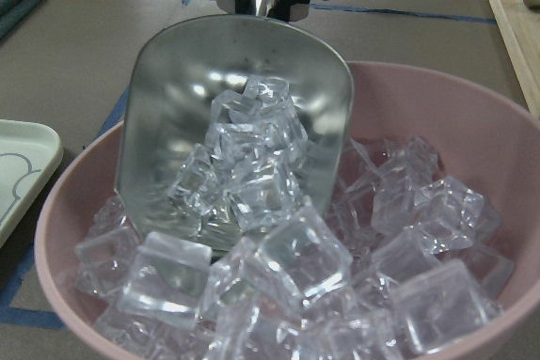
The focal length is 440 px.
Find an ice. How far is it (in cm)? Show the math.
Pixel: (167, 274)
Opposite edges: (130, 268), (203, 289)
Size in pixels = √((203 - 130)² + (289 - 268)²) = 76 px
Physical size ≈ 2.8 cm
Distance from the camera = focal length · physical size / size in pixels = 440 · 2.8 / 76 = 16.2 cm
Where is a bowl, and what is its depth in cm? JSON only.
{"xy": [494, 146], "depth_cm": 20.8}
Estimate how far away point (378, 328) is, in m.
0.149
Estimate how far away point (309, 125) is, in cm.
22.0
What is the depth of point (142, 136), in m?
0.198
